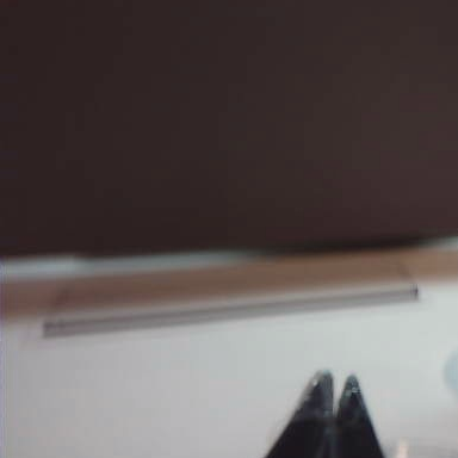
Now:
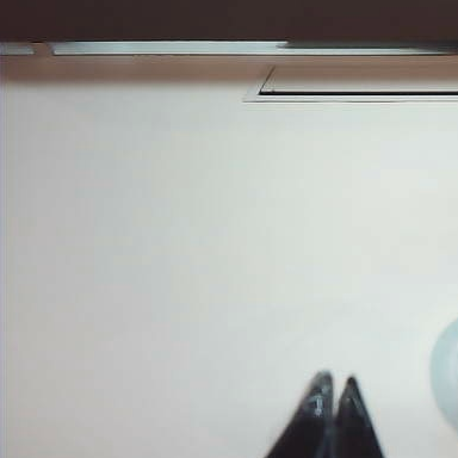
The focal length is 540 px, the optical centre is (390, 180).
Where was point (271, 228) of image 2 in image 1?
out of view
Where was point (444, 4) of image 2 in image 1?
[260, 213]
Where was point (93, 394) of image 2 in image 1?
out of view
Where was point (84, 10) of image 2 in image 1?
out of view
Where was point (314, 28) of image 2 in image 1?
[114, 243]
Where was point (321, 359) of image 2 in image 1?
out of view
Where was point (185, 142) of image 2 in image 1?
out of view
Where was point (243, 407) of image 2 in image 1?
out of view
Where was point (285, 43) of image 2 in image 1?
[79, 260]
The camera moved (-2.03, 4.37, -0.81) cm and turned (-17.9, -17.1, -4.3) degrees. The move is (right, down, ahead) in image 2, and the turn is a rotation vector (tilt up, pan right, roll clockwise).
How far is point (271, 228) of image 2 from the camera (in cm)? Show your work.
In image 1: out of view, so can't triangulate
Depth by eye ≈ 39.5 cm
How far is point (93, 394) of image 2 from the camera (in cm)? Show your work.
In image 1: out of view, so can't triangulate
Depth by eye ≈ 27.5 cm
